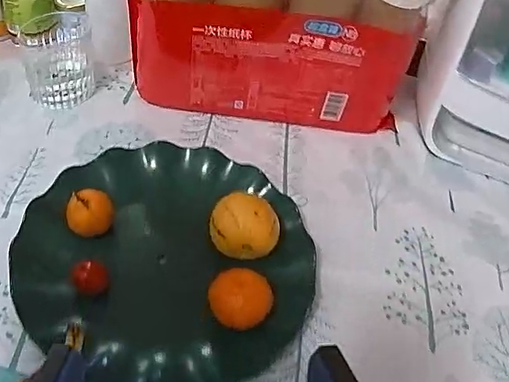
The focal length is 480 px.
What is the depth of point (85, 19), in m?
0.507
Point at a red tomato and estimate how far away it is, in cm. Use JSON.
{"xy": [90, 278], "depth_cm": 35.4}
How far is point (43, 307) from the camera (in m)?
0.344
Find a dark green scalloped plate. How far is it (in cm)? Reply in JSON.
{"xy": [155, 342], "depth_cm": 34.7}
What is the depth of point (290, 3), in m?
0.399
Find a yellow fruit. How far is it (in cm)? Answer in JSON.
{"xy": [242, 222], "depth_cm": 36.2}
